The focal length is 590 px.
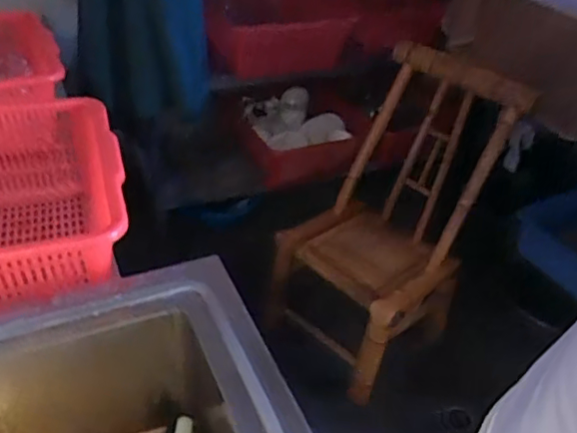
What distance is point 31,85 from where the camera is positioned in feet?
4.008

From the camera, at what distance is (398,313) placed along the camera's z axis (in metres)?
1.531

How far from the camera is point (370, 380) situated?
156.0 cm

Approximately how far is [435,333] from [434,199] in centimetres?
41.5

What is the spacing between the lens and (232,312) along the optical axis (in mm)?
776

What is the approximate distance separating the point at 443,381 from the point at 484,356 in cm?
15.3

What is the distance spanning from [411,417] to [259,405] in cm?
116.5

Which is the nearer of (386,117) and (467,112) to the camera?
(467,112)

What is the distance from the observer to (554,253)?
5.469ft

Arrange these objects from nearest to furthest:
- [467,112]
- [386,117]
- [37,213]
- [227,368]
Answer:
[227,368] → [37,213] → [467,112] → [386,117]

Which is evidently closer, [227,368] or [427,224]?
[227,368]

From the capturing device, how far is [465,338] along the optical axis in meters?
1.849

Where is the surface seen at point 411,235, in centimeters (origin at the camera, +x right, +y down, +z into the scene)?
(38.7, 6.1, 185.0)

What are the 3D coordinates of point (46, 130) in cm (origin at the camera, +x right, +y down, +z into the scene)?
(-46.7, -16.7, 113.7)

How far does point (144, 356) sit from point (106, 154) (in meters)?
0.351

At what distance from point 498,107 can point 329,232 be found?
578mm

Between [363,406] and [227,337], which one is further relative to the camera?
[363,406]

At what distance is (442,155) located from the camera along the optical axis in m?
1.681

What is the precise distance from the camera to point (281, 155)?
2186 mm

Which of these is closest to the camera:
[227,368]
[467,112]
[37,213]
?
[227,368]

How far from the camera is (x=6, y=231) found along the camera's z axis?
42.56 inches

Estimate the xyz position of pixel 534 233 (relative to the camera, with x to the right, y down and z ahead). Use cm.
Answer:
(70.9, 5.0, 169.7)

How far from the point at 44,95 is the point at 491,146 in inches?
41.99
